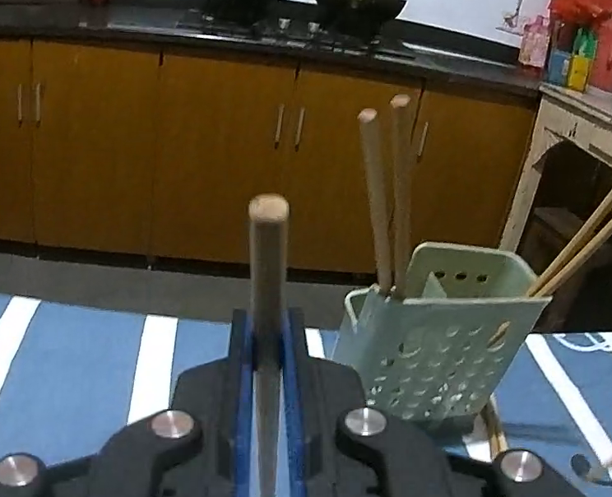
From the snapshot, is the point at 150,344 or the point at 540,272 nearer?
the point at 150,344

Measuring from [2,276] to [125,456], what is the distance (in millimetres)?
1601

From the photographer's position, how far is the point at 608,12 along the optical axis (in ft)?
5.332

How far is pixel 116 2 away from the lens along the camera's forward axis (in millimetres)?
1621

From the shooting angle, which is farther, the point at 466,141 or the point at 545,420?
the point at 466,141

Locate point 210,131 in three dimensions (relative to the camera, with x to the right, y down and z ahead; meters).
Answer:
(-0.270, -0.331, 1.386)

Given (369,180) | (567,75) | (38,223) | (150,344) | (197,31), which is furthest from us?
(567,75)

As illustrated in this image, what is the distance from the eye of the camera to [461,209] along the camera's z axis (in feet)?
5.375

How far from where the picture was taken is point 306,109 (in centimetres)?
139.6

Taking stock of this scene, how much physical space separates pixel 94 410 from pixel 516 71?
1.880 m

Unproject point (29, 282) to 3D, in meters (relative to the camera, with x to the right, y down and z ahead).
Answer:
(-0.849, 0.121, 1.393)

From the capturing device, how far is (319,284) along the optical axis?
5.598ft

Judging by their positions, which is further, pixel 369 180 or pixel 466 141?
pixel 466 141

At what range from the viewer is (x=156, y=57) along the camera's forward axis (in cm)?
125.4

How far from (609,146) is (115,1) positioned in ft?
5.604

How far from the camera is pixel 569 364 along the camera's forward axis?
0.493 metres

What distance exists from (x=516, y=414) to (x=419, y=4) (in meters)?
1.791

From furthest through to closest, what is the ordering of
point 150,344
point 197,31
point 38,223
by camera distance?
point 38,223
point 197,31
point 150,344

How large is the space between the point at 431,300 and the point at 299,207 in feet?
4.181

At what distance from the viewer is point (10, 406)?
31.5 cm

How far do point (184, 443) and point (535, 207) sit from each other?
168.4 centimetres

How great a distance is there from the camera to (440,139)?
1498mm

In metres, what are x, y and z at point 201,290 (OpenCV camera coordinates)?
(-0.325, 0.135, 1.563)
